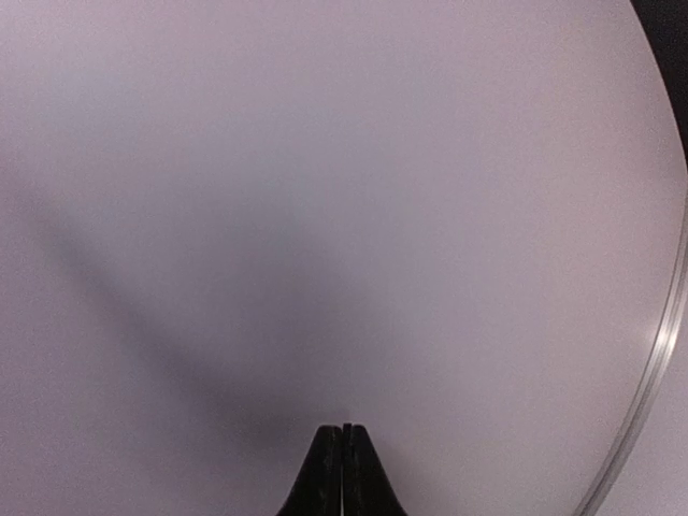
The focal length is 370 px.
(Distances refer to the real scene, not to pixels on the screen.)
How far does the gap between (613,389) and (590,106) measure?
0.284m

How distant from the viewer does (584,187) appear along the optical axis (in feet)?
0.749

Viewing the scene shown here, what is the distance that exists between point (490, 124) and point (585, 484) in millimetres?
465

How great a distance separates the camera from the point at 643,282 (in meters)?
0.281

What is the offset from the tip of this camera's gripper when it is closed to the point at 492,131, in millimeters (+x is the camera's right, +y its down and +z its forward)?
(89, -123, 102)

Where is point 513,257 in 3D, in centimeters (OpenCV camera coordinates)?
(10.8, 0.3, 21.2)

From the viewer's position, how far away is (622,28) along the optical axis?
23.3 cm

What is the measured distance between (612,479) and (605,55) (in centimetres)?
55.2

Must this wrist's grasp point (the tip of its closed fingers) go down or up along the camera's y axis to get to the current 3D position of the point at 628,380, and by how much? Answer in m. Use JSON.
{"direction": "down", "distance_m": 0.091}

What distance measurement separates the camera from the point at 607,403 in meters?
0.296

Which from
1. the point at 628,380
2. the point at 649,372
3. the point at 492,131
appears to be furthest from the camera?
the point at 649,372

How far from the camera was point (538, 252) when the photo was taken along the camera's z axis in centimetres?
21.8

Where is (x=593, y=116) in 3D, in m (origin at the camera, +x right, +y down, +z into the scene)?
(0.198, -0.106, 0.226)

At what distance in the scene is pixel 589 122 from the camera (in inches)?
8.83

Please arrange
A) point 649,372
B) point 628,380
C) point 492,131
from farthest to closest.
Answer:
point 649,372 → point 628,380 → point 492,131

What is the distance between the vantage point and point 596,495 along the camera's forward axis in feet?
1.189

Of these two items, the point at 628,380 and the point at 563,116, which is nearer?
the point at 563,116

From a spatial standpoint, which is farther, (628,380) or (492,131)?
(628,380)

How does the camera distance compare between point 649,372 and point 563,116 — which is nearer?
point 563,116

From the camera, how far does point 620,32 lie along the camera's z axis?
0.231 meters

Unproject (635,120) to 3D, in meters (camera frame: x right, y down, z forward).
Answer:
(0.273, -0.122, 0.248)

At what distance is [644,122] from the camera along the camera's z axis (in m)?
0.254

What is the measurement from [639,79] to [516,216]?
23.5 cm

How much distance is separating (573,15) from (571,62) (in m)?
0.049

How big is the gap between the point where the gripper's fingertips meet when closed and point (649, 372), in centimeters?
50.4

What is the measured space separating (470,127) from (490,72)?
1.62 inches
